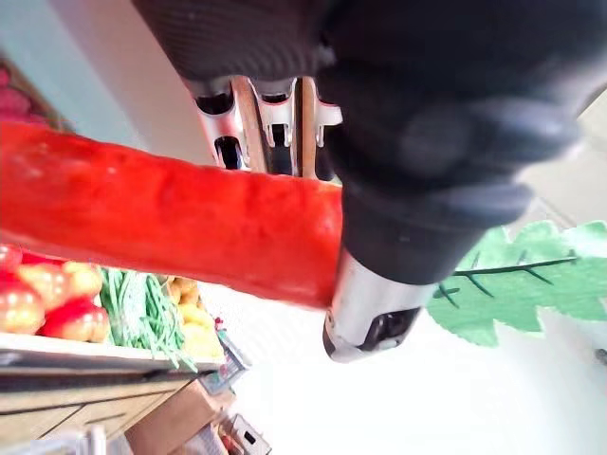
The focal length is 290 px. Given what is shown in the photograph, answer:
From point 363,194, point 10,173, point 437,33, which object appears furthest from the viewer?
point 10,173

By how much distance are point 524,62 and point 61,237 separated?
0.458 ft

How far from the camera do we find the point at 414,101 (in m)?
0.048

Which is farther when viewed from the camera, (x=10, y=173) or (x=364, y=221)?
(x=10, y=173)

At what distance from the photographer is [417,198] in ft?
0.194

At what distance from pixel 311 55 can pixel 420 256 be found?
0.052 m

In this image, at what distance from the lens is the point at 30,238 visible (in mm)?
104

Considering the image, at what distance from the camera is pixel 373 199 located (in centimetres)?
6.3

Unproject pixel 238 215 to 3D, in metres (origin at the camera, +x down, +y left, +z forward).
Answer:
(-0.008, 0.027, 0.108)

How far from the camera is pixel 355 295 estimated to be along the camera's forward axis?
0.276 feet

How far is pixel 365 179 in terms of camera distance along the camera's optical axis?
0.062 meters

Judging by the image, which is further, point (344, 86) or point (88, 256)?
point (88, 256)

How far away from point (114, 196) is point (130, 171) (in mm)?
11

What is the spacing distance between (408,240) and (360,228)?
0.012 meters

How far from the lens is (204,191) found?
0.109 meters

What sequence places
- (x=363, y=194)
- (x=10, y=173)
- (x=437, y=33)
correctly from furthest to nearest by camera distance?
(x=10, y=173)
(x=363, y=194)
(x=437, y=33)

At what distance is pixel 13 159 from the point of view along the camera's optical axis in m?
0.103

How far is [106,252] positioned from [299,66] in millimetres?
95

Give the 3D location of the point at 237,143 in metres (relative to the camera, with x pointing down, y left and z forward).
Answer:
(-0.048, 0.039, 0.150)

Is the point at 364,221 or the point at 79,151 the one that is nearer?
the point at 364,221

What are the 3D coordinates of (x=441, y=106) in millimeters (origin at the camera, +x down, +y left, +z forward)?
(-21, -21, 47)

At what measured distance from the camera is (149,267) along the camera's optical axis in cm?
11.1

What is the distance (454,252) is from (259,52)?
6.7 cm
